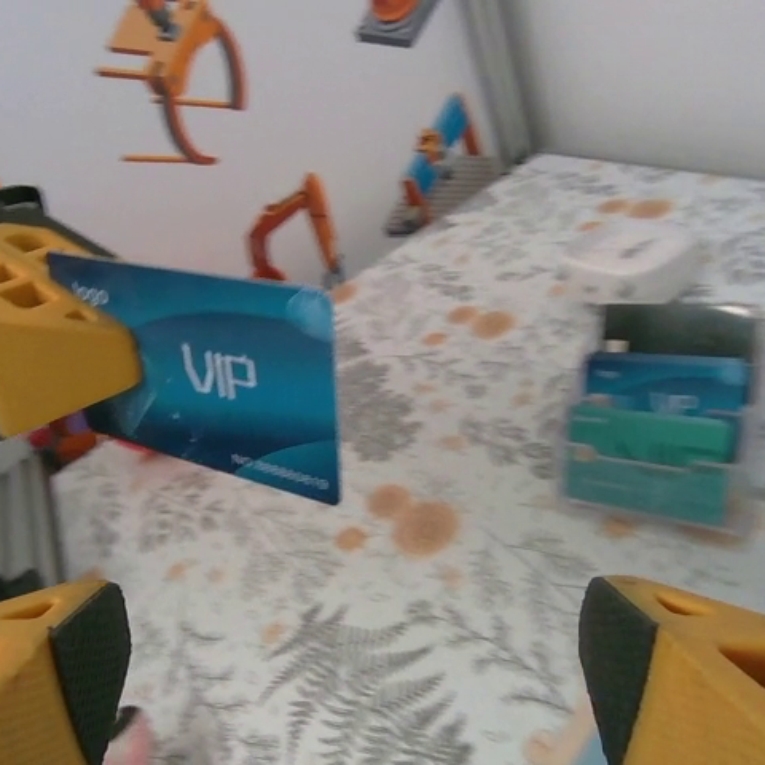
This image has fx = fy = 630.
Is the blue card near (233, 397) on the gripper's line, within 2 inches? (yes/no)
Yes
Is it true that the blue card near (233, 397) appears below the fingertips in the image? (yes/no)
No
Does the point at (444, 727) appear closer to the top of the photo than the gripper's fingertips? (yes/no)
No
